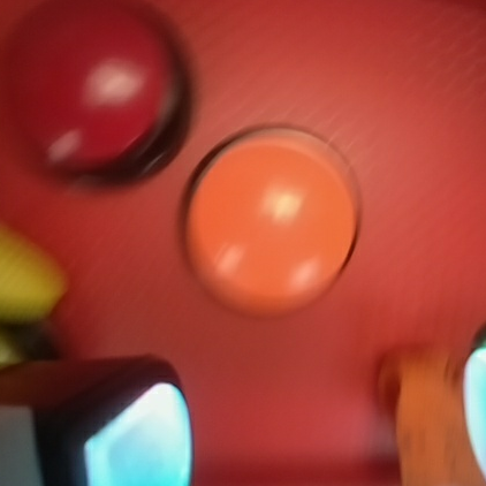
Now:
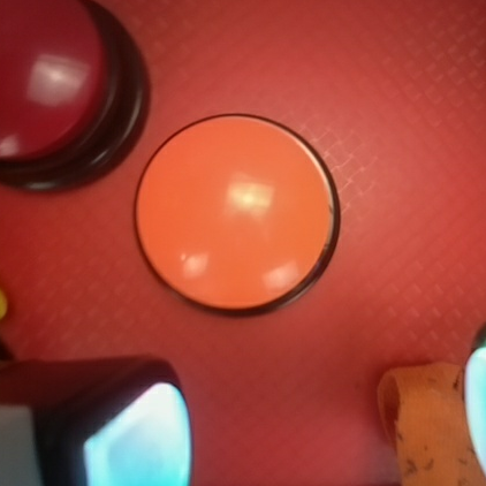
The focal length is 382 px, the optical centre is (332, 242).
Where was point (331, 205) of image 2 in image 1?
[358, 216]
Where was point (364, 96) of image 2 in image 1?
[387, 111]
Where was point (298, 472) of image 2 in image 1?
[309, 439]
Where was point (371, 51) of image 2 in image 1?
[396, 68]
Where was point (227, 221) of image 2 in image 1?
[269, 227]
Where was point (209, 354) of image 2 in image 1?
[238, 336]
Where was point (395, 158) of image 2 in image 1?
[410, 169]
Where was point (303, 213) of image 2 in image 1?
[334, 222]
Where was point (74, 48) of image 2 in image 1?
[134, 61]
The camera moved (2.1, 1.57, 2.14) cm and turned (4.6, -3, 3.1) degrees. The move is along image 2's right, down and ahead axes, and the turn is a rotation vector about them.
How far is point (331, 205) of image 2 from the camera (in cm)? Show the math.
Match in image 1: (358, 216)
Lens distortion: small
Corrected for the turn = (358, 216) rotated by (-4.6, 3, -3.1) degrees = (377, 245)
Parallax in x = 377 − 331 = 46 px
Pixels from centre = 377 − 332 = 45 px
Depth = (focal length × move right − pixels from centre × move ahead) ÷ parallax = (382 × 2.1 − 45 × 2.14) ÷ 46 = (802.2 − 96.3) ÷ 46 = 705.9 ÷ 46 = 15.3 cm
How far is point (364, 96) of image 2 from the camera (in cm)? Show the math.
Match in image 1: (387, 111)
Lens distortion: small
Corrected for the turn = (387, 111) rotated by (-4.6, 3, -3.1) degrees = (400, 140)
Parallax in y = 140 − 96 = 44 px
Pixels from centre = 140 − 242 = -102 px
Depth = (focal length × move down − pixels from centre × move ahead) ÷ parallax = (382 × 1.57 − (-102) × 2.14) ÷ 44 = (599.74 − (-218.28)) ÷ 44 = 818.02 ÷ 44 = 18.6 cm
